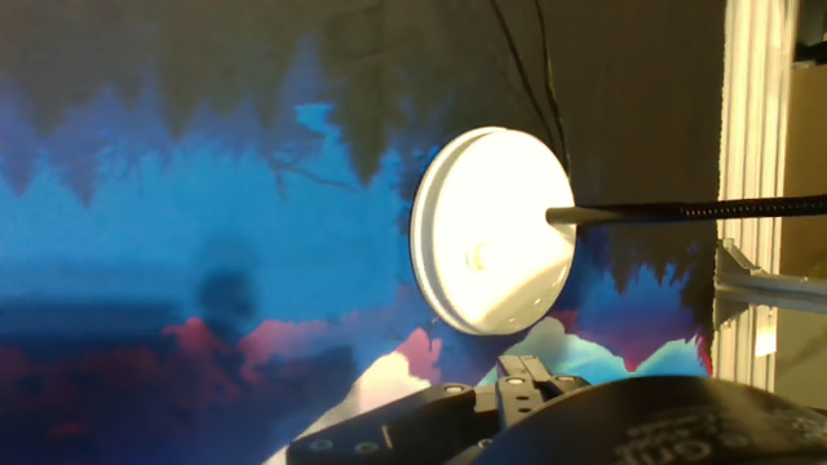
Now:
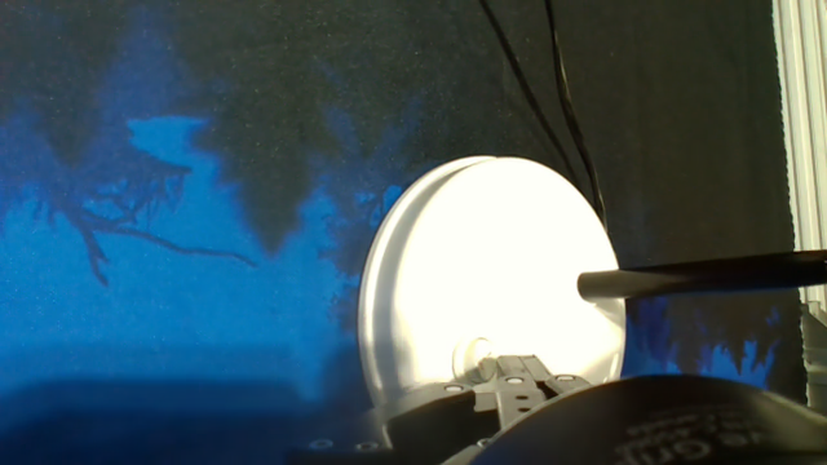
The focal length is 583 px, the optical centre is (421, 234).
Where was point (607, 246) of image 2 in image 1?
[568, 189]
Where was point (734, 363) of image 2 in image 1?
[656, 278]
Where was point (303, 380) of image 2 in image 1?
[378, 260]
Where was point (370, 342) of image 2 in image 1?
[418, 247]
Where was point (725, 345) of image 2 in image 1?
[650, 264]
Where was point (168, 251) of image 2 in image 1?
[313, 181]
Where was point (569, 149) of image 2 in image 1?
[550, 122]
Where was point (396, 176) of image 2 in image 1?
[436, 140]
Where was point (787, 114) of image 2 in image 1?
[728, 92]
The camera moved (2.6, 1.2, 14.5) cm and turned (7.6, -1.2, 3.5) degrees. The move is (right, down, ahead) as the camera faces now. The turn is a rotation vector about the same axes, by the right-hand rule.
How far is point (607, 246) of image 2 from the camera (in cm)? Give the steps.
In image 1: (568, 189)
Lens distortion: small
Corrected for the turn = (568, 189) rotated by (-7.6, 1.2, -3.5) degrees = (580, 257)
Shift in x = 580 - 607 = -27 px
Pixels from centre = 580 - 421 = 159 px
Depth = (focal length * move right - pixels from centre * move ahead) / shift = (583 * 2.6 - 159 * 14.5) / (-27) = (1515.8 - 2305.5) / (-27) = -789.7 / (-27) = 29.2 cm
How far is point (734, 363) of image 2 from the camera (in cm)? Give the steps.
In image 1: (656, 278)
Lens distortion: small
Corrected for the turn = (656, 278) rotated by (-7.6, 1.2, -3.5) degrees = (679, 342)
Shift in x = 679 - 734 = -55 px
Pixels from centre = 679 - 421 = 258 px
Depth = (focal length * move right - pixels from centre * move ahead) / shift = (583 * 2.6 - 258 * 14.5) / (-55) = (1515.8 - 3741) / (-55) = -2225.2 / (-55) = 40.5 cm
